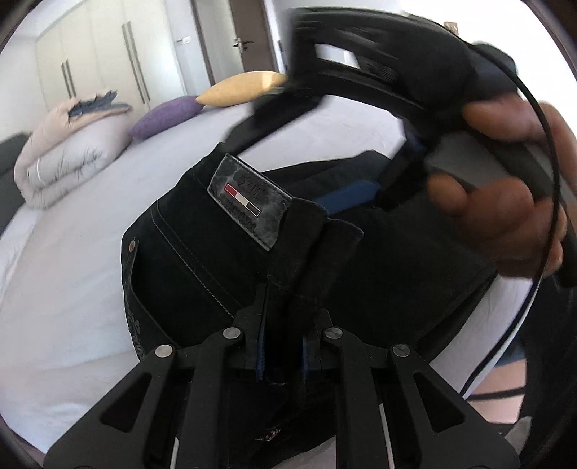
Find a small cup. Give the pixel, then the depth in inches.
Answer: I can't tell, because I don't see any small cup.
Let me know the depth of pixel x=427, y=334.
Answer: 4.2 inches.
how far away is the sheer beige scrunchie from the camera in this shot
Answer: There isn't a sheer beige scrunchie in this view.
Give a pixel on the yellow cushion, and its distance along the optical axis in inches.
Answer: x=241, y=88, 29.0 inches
